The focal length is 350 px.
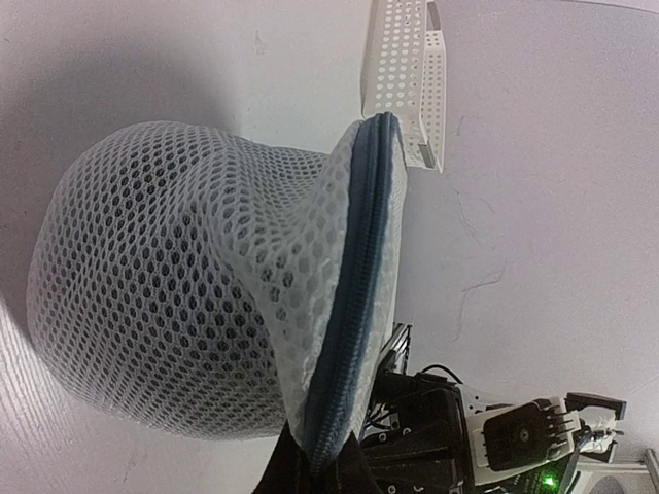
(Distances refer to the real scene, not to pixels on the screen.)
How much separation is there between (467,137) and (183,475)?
0.72 meters

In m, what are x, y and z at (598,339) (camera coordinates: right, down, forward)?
(0.595, 0.209, 0.571)

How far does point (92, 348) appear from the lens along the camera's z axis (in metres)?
0.11

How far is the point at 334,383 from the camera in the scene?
0.220 feet

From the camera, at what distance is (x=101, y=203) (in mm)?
107

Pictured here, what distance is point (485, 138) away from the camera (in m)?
0.64

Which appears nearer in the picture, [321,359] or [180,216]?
[321,359]

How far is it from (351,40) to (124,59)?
0.34 meters

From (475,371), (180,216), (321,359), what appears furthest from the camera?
(475,371)

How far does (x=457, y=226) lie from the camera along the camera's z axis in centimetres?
69.1

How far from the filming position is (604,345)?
56.4cm

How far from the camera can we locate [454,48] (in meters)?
0.64

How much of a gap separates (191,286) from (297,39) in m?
0.29

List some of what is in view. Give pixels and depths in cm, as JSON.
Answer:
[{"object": "laundry bag", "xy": [174, 297], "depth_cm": 9.5}]

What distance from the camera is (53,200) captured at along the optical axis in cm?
11.7

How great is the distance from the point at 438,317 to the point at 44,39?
778 millimetres

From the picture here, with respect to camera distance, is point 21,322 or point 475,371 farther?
point 475,371

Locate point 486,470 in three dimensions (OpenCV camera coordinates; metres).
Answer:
(0.108, 0.149, 0.178)
